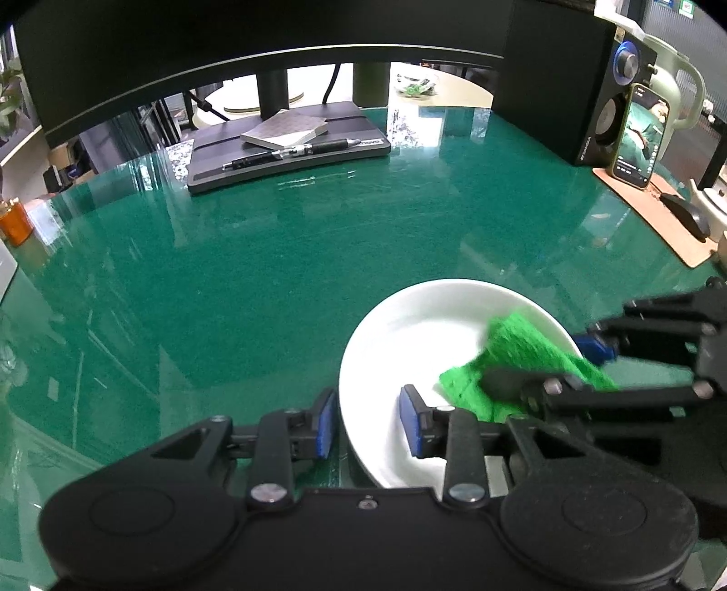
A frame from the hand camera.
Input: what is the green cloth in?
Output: the green cloth is in the white bowl.
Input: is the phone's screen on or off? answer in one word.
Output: on
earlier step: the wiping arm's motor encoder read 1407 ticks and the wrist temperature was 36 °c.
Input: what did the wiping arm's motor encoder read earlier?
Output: the motor encoder read 1407 ticks.
Input: Where along the depth axis is the cloth at [522, 355], counting from the camera? I need it in centimetres. Write numbers in words.
Output: fifteen centimetres
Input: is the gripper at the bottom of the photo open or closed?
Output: the gripper is open, with a gap between its fingers.
Input: The white bowl at [427, 328] — depth? I need it in centimetres. Write numbers in words.
Output: seventeen centimetres
Input: Where along the depth axis is the speaker at [604, 91], counting from the camera? I need it in centimetres. Write numbers in words.
Output: twenty-nine centimetres
